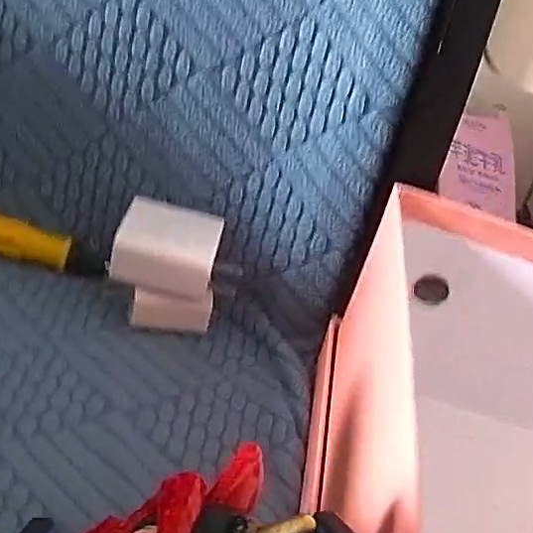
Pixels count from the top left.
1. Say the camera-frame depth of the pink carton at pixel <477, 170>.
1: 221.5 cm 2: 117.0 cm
2: 117.0 cm
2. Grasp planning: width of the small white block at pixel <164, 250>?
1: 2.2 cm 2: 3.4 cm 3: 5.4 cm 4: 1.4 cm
3: 5.4 cm
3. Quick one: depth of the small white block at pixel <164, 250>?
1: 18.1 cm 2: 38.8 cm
2: 38.8 cm
